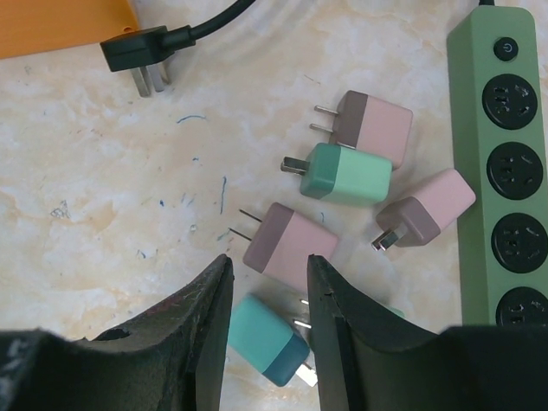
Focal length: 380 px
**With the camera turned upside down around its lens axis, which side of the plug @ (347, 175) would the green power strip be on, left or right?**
Left

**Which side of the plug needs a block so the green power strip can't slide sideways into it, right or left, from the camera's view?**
Right

